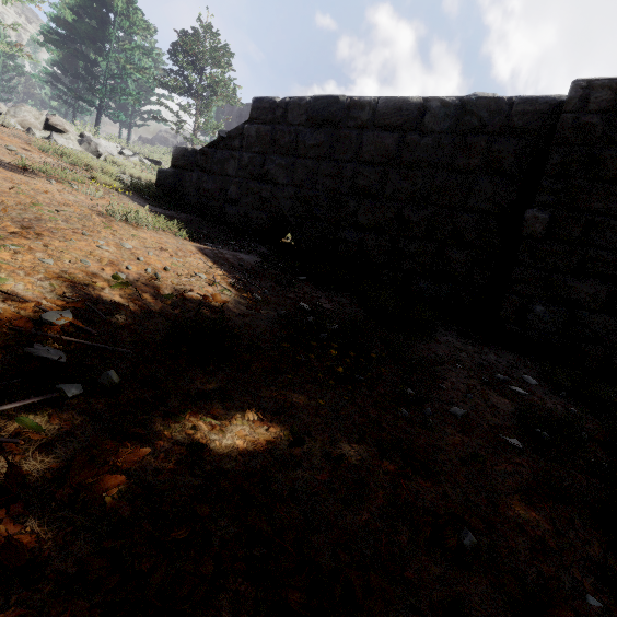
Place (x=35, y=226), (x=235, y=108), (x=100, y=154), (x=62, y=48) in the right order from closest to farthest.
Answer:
(x=35, y=226), (x=100, y=154), (x=62, y=48), (x=235, y=108)

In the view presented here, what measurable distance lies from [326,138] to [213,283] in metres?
3.67

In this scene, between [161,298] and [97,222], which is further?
[97,222]

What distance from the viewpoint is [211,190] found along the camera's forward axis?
6.74m

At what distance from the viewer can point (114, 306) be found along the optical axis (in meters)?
1.99

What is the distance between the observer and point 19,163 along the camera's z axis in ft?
15.0

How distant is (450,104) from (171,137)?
67770 mm

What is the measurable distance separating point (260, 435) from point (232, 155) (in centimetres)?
606

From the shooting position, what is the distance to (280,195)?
5966mm

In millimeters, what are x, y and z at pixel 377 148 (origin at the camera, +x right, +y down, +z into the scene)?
(1024, -2333, 5071)

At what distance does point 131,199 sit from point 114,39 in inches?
1027

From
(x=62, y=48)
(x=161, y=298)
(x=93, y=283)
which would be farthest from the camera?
(x=62, y=48)

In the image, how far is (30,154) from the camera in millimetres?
5855

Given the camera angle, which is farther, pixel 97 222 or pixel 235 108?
pixel 235 108

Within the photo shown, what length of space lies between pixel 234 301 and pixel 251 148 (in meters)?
4.24

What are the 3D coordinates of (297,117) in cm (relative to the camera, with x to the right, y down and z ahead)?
(-17, -310, 572)

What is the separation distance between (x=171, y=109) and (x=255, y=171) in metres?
16.7

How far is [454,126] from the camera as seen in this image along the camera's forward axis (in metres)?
4.53

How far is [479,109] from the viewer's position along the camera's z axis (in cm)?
437

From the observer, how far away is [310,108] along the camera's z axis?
5570 mm

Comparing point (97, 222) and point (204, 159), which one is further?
point (204, 159)

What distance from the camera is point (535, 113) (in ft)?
13.3

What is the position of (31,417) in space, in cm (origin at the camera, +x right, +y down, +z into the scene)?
(-89, 35, 117)
